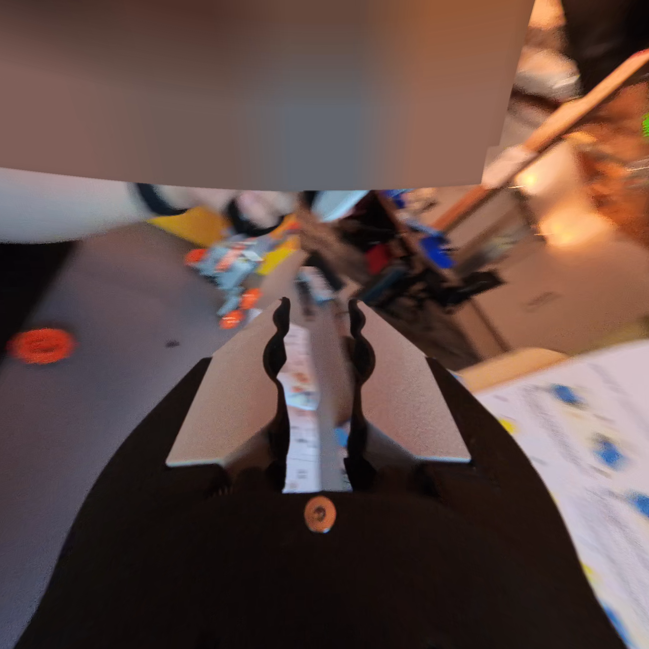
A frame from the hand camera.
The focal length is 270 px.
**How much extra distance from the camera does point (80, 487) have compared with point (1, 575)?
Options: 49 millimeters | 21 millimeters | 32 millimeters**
49 millimeters

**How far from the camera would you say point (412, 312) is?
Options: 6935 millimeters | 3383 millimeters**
3383 millimeters

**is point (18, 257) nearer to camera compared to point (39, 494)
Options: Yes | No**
No

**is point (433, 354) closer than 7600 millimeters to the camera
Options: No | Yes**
Yes

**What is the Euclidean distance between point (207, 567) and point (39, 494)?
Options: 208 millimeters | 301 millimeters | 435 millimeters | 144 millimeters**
301 millimeters

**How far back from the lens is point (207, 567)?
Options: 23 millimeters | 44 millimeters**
44 millimeters

